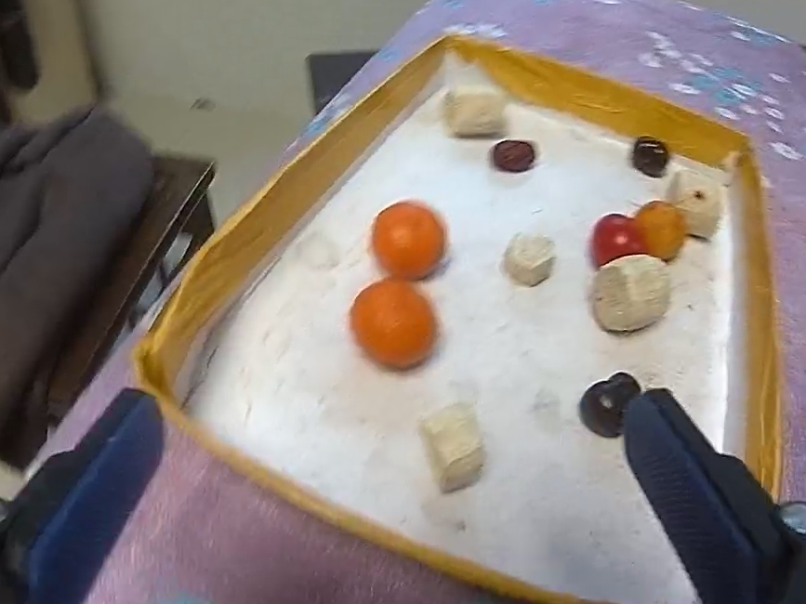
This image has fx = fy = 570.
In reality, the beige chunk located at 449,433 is 1.9 cm wide.
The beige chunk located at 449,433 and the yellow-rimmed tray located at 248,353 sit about 9.2 cm from each other.
